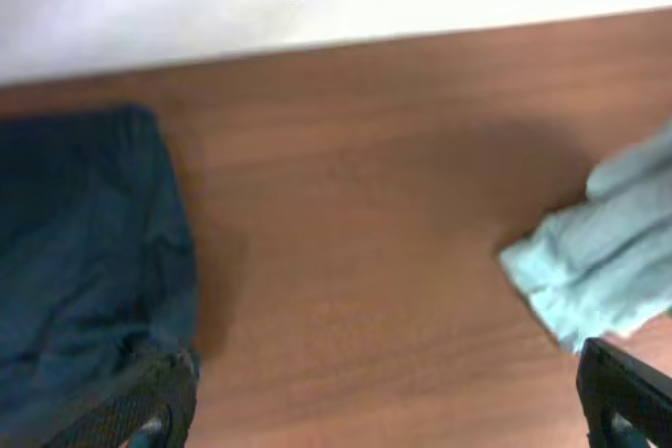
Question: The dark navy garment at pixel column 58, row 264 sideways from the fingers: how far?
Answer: Something like 28.9 cm to the left.

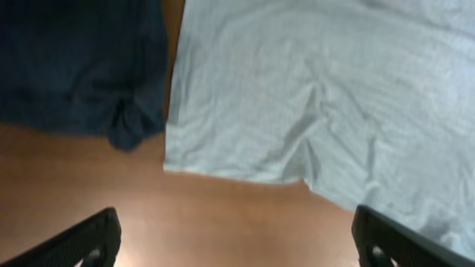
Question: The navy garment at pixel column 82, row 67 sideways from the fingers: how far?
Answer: Something like 20.5 cm to the left.

